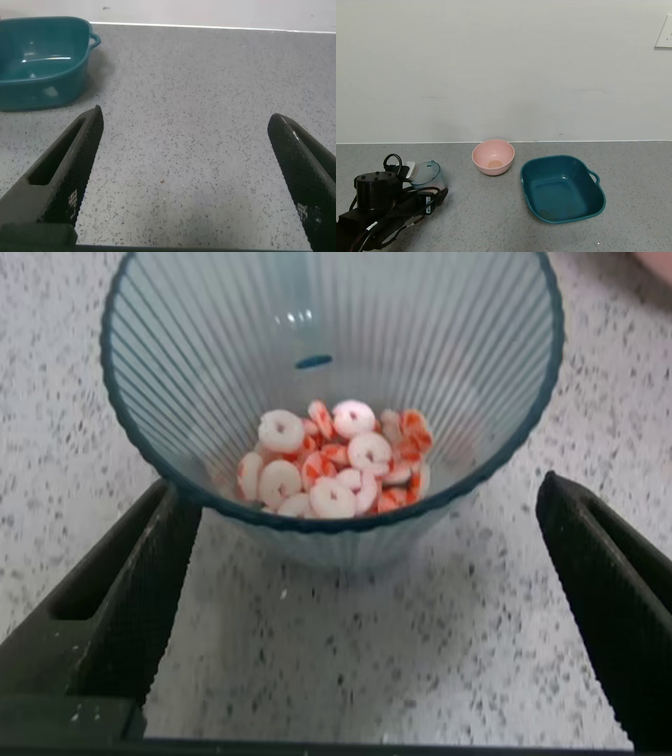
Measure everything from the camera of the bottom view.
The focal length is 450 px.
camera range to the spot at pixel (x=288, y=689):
16.6cm
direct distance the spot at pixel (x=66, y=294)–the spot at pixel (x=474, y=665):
25.5cm
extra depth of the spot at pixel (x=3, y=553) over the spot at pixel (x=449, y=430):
3.4cm
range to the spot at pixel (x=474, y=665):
16.6cm
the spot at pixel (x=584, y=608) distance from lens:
10.1cm
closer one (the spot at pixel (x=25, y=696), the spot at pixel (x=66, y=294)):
the spot at pixel (x=25, y=696)
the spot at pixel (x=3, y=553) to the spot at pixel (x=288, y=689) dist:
13.1cm
